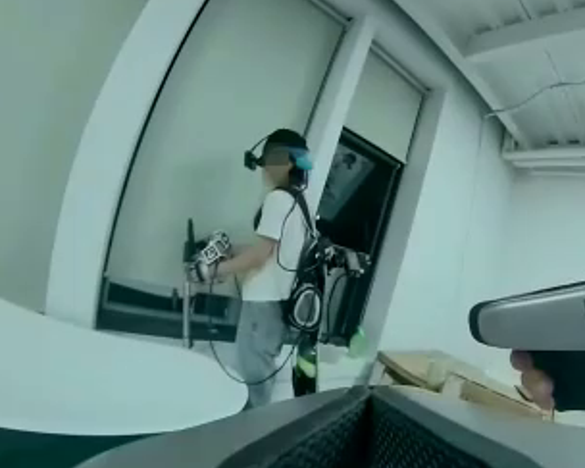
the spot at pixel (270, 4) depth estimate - 1.430 m
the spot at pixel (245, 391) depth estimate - 1.029 m
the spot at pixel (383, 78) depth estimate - 1.827 m
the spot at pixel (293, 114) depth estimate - 1.587 m
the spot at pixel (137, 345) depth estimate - 1.142 m
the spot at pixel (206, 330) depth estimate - 1.618 m
